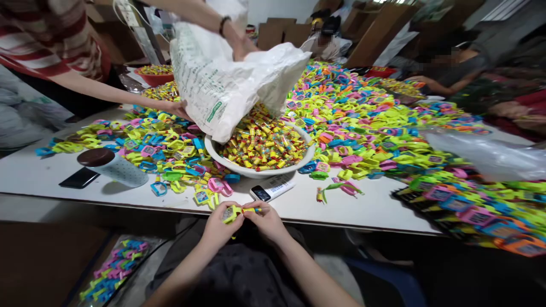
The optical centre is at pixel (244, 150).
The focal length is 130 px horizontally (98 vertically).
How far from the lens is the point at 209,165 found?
47.4 cm

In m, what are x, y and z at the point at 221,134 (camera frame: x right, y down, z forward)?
(-0.065, -0.062, 0.377)

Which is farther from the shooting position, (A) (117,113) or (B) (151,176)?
(A) (117,113)

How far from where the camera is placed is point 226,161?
372 mm

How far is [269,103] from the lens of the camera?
18.39 inches

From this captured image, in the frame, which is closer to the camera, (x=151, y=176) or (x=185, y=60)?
(x=185, y=60)

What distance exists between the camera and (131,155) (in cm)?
49.0

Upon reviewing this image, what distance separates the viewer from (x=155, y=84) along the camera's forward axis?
3.459ft

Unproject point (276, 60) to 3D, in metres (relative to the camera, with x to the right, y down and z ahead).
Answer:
(0.067, -0.250, 0.275)

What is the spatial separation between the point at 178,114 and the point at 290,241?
1.788 ft

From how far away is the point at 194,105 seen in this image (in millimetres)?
373

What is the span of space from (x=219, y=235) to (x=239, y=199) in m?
0.16

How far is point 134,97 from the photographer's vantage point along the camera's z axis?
428 mm

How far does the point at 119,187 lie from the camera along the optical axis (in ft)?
1.39

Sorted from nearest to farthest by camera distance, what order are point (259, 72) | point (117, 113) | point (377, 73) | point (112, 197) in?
point (259, 72) → point (112, 197) → point (117, 113) → point (377, 73)

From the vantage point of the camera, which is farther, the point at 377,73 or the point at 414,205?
the point at 377,73

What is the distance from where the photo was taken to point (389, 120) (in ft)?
2.14

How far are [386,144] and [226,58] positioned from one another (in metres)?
0.68

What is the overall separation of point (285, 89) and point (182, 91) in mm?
305

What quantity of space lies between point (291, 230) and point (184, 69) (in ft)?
2.15

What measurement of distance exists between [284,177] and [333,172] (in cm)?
20.9

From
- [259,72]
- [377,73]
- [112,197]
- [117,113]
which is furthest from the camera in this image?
[377,73]

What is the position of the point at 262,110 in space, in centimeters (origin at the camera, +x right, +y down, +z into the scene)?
(6.2, -18.7, 45.0)
